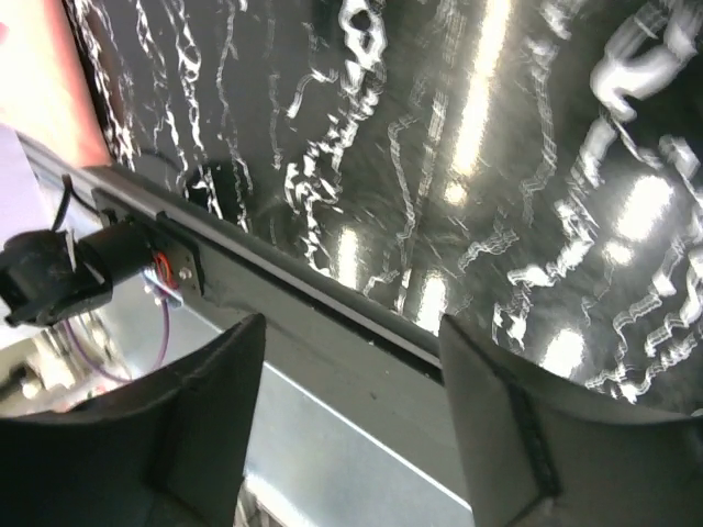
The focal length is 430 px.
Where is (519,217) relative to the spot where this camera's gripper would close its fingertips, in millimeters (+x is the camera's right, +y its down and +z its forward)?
(86, -45, 72)

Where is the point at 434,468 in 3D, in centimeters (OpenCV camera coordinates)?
(6.9, 17.6, 37.5)

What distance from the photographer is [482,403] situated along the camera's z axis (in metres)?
0.101

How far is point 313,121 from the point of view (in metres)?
0.273

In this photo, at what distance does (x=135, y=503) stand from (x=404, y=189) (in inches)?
8.54

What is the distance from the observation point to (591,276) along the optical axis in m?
0.213

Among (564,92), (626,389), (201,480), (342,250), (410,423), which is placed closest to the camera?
(201,480)

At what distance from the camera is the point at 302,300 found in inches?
14.97

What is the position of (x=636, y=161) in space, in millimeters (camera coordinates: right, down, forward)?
(117, -44, 178)

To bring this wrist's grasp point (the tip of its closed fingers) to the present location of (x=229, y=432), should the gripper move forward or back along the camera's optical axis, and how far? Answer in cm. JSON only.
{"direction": "back", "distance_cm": 4.2}

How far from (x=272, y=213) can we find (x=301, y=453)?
13.69 inches

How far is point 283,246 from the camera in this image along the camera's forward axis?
0.357 meters

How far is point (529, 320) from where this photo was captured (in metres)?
0.247

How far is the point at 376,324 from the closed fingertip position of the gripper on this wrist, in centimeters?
18.9

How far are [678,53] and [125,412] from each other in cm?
20.2

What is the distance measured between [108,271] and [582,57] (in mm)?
460

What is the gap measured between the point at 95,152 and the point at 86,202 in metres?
0.161

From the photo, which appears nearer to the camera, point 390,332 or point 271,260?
point 390,332

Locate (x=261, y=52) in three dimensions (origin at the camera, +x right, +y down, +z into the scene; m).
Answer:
(-0.060, -0.137, 0.271)

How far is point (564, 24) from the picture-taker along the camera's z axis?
0.170 metres

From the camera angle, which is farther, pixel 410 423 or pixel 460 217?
pixel 410 423

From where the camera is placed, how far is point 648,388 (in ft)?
0.730

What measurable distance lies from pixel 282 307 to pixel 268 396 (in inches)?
6.94

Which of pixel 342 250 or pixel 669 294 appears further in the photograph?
pixel 342 250

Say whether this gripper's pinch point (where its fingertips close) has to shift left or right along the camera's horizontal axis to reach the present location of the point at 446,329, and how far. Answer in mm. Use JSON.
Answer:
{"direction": "right", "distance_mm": 32}

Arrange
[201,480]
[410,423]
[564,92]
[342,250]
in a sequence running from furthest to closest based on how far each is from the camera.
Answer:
[410,423], [342,250], [564,92], [201,480]

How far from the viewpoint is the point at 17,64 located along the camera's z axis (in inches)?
17.28
